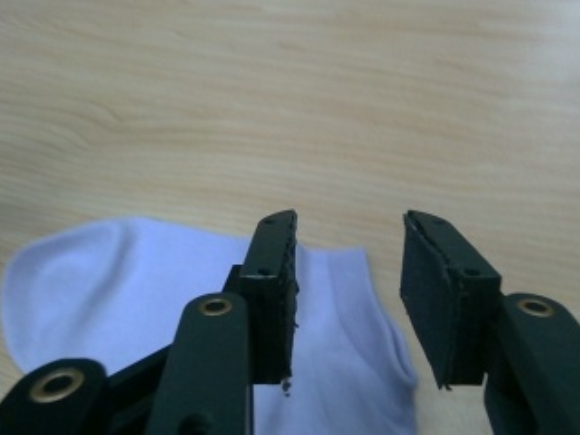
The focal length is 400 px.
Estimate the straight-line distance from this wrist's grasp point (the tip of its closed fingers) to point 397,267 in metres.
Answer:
0.067

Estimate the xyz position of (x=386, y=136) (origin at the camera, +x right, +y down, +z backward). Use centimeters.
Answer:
(5.5, -4.6, -22.1)

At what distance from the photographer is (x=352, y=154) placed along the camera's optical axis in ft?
0.705

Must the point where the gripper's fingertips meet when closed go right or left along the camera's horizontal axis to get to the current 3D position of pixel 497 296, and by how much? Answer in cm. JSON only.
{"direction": "right", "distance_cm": 2.0}

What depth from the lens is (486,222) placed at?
0.583ft

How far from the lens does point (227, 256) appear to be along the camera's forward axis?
0.182 metres

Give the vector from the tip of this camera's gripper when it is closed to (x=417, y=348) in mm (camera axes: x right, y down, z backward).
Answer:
(32, 44, -35)

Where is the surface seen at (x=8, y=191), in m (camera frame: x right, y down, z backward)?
(-0.156, -0.015, -0.229)

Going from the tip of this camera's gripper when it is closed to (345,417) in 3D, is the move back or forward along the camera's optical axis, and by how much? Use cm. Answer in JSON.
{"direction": "forward", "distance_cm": 2.2}

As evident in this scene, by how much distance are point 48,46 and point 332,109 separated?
0.252 meters

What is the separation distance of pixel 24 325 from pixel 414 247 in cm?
16.9

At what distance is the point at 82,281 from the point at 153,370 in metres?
0.141

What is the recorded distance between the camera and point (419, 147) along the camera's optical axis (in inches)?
8.38

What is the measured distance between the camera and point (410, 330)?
0.151 meters

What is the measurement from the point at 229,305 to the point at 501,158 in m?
0.185

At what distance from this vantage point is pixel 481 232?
175 millimetres

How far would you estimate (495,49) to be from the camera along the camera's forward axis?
263mm

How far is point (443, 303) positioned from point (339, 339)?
0.271 ft

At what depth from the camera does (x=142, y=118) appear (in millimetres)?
257

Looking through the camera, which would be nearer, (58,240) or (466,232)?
(466,232)

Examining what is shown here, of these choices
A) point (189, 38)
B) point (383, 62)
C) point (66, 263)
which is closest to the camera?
point (66, 263)

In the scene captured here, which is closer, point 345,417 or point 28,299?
point 345,417

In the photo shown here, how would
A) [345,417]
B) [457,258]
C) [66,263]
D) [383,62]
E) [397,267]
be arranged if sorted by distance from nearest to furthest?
[457,258], [345,417], [397,267], [66,263], [383,62]

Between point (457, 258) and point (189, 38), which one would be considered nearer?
point (457, 258)

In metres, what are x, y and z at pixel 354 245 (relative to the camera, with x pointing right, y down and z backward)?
(0.030, 0.013, -0.179)

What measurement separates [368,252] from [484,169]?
0.080 metres

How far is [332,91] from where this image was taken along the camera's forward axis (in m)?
0.253
